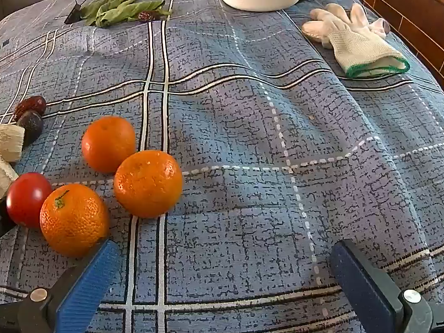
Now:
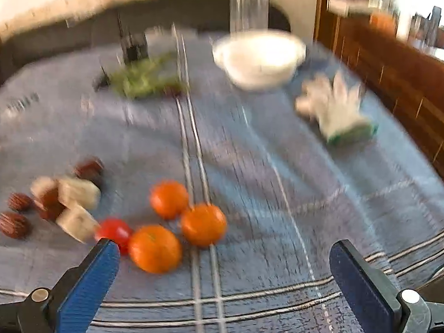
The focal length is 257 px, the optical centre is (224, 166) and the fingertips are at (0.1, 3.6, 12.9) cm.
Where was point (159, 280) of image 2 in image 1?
[76, 266]
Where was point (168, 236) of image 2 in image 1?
[86, 200]
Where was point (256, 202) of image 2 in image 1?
[238, 150]
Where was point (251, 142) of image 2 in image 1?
[238, 68]
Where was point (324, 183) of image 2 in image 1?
[342, 128]
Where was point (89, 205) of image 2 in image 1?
[11, 155]
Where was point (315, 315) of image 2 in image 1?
out of view
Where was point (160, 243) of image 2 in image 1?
[70, 210]
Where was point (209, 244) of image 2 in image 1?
[157, 214]
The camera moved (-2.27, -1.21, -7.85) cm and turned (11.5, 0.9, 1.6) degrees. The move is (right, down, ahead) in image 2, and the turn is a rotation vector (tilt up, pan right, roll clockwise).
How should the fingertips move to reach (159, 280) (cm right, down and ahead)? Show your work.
In image 1: (76, 266)
Lens distortion: too large to triangulate
Depth by eye ≈ 17.0 cm
Right of the camera ≈ -4.8 cm
Down from the camera ≈ 8.3 cm
Offset = (right, down, depth) − fingertips = (-4.8, 8.3, 17.0) − (0.1, 3.6, 12.9) = (-4.9, 4.7, 4.1) cm
Between the fingers? no
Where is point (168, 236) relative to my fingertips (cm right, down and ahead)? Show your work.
In image 1: (86, 200)
Lens distortion: too large to triangulate
Depth by eye ≈ 17.4 cm
Right of the camera ≈ -4.0 cm
Down from the camera ≈ 4.9 cm
Offset = (right, down, depth) − fingertips = (-4.0, 4.9, 17.4) − (0.1, 3.6, 12.9) = (-4.1, 1.3, 4.5) cm
Between the fingers? no
